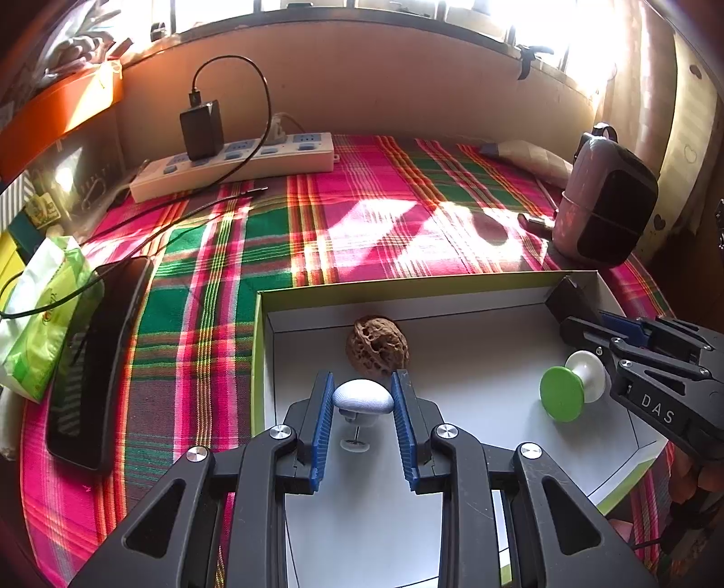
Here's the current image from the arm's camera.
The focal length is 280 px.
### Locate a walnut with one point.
<378, 345>

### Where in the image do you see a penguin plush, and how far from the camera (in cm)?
No penguin plush visible

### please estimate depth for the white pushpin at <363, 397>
Around 10.7 cm

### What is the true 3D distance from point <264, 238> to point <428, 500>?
Around 20.0 cm

